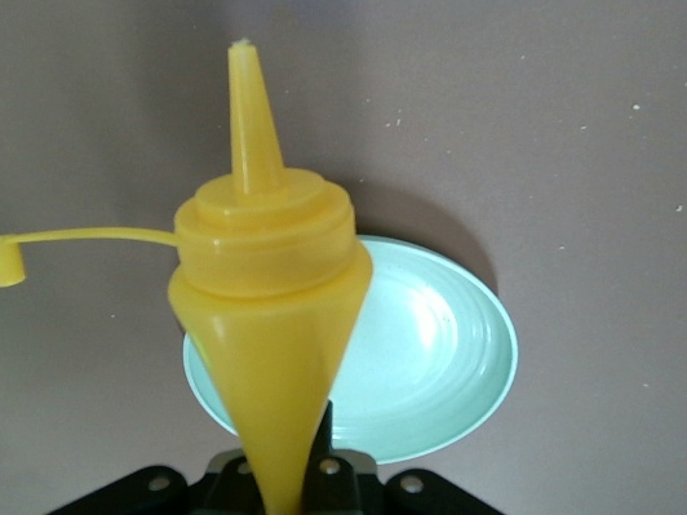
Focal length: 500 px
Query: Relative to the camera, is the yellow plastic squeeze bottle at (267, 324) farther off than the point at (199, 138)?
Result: Nope.
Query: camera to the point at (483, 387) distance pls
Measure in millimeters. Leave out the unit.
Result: 325
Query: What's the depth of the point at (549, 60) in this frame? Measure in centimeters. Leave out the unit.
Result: 22.4
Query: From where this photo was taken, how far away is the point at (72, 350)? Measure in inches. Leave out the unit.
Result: 13.1
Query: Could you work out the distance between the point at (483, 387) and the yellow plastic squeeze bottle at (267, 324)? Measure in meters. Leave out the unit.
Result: 0.250
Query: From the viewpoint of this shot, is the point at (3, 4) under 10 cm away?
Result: Nope.
